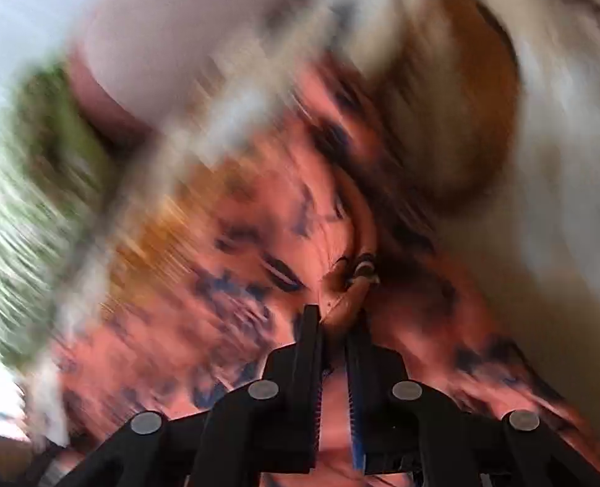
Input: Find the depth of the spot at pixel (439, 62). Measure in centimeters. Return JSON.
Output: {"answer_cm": 18.0}
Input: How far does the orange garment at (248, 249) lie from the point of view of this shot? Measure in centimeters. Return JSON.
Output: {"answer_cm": 21.7}
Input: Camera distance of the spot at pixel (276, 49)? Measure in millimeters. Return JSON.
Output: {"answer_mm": 319}
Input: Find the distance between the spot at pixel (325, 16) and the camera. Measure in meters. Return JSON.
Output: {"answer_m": 0.280}
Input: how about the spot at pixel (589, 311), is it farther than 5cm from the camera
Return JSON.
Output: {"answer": true}
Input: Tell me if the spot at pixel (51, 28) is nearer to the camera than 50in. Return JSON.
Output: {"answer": true}
